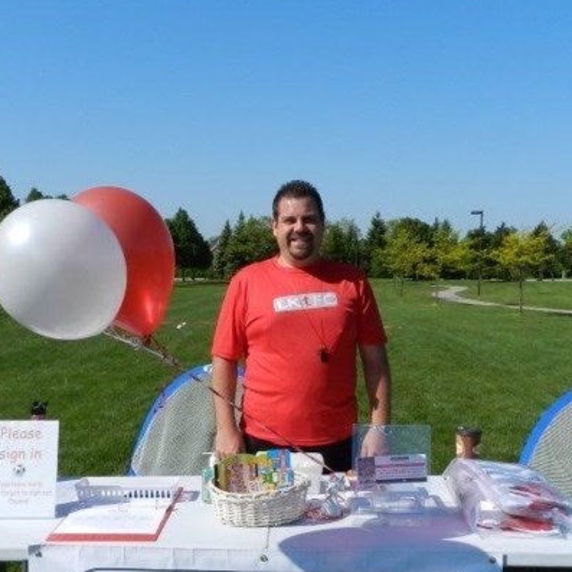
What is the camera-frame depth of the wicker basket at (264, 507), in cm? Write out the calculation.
Opposite edges: (209, 505), (307, 503)
Physical size parallel to the image plane ≈ 35.2 cm
Size in the image = sqrt((307 - 209)^2 + (505 - 503)^2) = 98 px
Focal length ≈ 710 px
Depth = focal length * physical size / size in the image = 710 * 35.2 / 98 = 255.0 cm
